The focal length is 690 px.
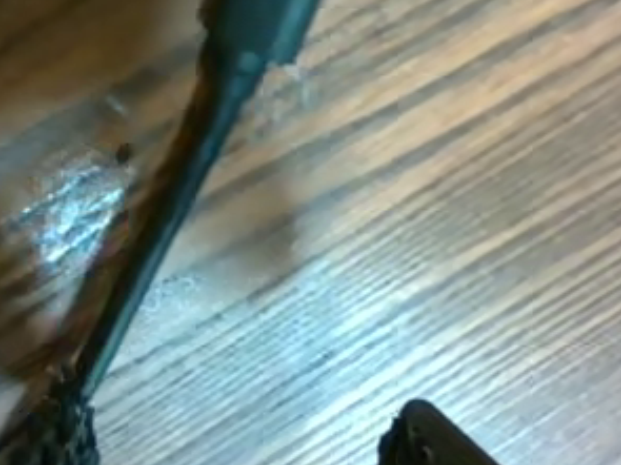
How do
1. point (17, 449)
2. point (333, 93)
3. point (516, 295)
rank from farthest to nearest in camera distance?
point (516, 295) → point (333, 93) → point (17, 449)

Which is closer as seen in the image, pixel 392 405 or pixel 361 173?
pixel 361 173

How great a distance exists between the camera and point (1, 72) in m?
0.08

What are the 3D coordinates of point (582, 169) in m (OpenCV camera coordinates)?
(0.048, -0.012, 0.126)

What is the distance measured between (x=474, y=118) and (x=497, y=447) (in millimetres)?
87

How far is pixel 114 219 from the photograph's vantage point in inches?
3.64

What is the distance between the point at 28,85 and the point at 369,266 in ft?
0.20

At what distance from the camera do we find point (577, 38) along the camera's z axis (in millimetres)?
110

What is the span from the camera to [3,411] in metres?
0.10

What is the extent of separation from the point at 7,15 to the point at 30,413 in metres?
0.06

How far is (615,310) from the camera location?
0.15 metres

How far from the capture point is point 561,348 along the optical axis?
15.2 centimetres

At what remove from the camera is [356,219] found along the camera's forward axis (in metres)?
0.11

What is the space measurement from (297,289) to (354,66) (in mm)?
38

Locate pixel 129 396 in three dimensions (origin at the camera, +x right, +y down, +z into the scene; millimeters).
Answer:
(-29, 26, 110)

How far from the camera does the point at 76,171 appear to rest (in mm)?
87

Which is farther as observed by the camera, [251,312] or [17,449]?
[251,312]

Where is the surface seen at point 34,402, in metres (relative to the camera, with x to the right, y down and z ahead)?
(-0.042, 0.026, 0.103)

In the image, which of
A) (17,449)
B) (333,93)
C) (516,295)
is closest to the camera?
(17,449)

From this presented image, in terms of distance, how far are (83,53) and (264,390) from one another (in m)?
0.07

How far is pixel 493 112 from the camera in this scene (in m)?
0.11

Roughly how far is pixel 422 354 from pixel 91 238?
6.9cm
